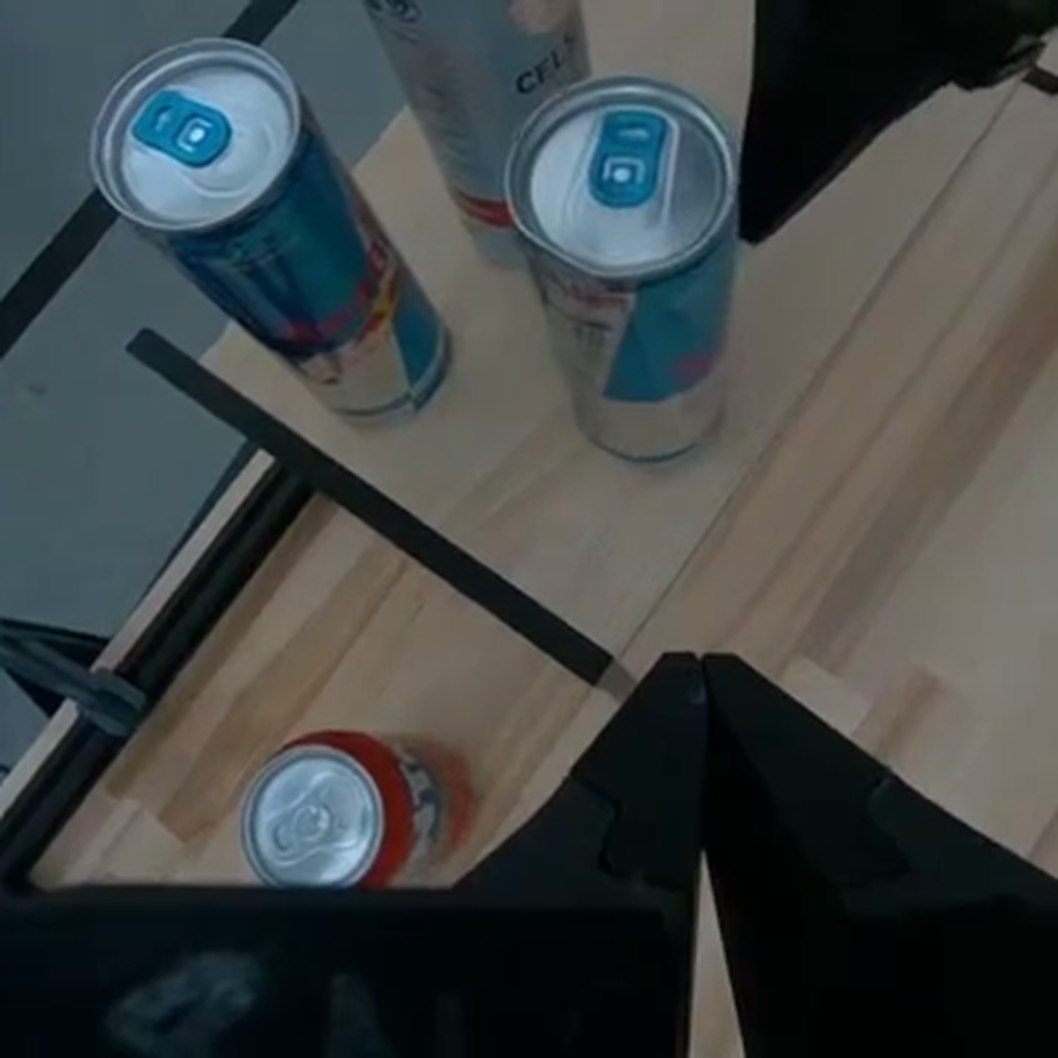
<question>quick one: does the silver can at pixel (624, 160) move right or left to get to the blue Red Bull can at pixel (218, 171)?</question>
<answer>left</answer>
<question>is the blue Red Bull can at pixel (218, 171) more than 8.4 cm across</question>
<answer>no</answer>
